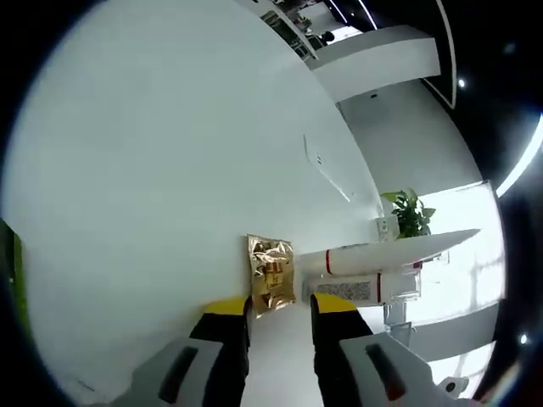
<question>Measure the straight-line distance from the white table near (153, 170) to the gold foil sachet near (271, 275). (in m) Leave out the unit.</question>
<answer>0.117</answer>
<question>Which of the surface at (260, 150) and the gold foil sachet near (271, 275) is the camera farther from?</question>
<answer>surface at (260, 150)</answer>
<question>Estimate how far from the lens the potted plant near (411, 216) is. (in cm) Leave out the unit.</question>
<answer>77.6</answer>
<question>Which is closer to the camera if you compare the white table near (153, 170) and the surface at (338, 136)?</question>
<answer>white table near (153, 170)</answer>
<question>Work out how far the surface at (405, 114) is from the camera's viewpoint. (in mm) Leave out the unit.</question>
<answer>2039</answer>
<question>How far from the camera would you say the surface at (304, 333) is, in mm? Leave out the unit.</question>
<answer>174</answer>
